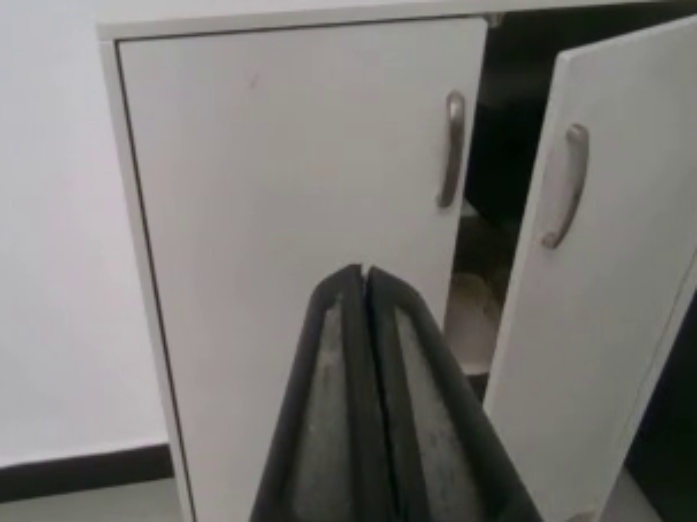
> Camera-to-point (486, 201) range (centimeters)? Digits only.
64.2
> Please tell me the depth of point (155, 274) as seen from the camera. I need it in centimeters. Digits only.
50.7
> distance from camera to point (274, 297) (centimeters)? Digits only.
54.9
> Looking at this photo, what's the depth of point (37, 171) (centimeters)? Digits only.
72.8
